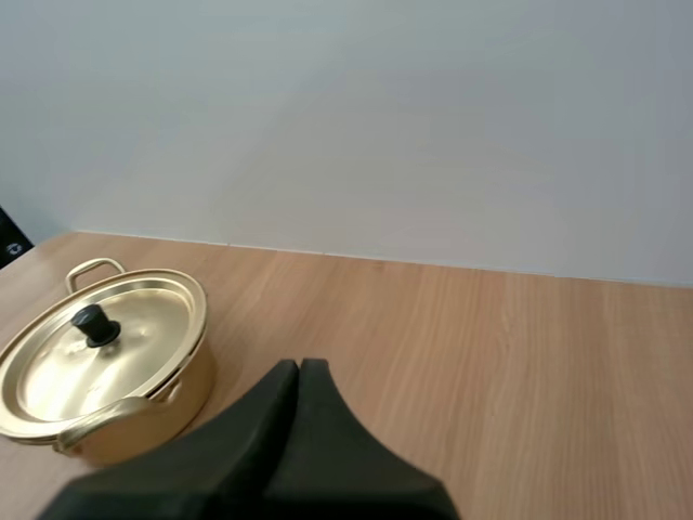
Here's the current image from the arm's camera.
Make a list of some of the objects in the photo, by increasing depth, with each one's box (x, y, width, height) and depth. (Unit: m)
gold metal pot: [0, 258, 214, 207], 0.301 m
black plastic object: [70, 304, 50, 44], 0.310 m

